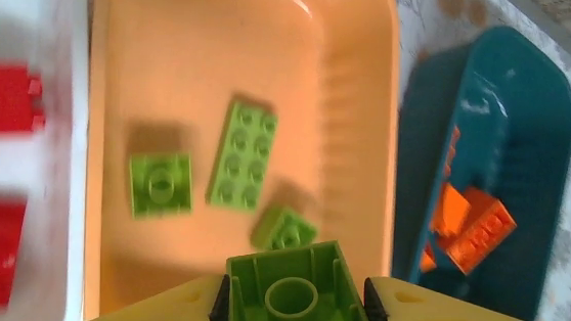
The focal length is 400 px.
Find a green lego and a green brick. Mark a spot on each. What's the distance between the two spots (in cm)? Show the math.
Green lego: pixel (161, 177), depth ≈ 21.1 cm
Green brick: pixel (248, 139), depth ≈ 24.6 cm
Offset in the image plane ≈ 4.7 cm
Depth offset = 24.6 - 21.1 = 3.5 cm
Straight-line distance = √(offset in the image plane² + depth offset²) = √(4.7² + 3.5²) = 5.9 cm
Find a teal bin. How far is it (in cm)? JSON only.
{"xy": [495, 88], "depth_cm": 37.6}
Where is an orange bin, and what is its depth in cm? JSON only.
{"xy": [227, 1], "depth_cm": 24.7}
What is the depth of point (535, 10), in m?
0.449
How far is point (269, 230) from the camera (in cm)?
24.7
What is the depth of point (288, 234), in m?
0.252
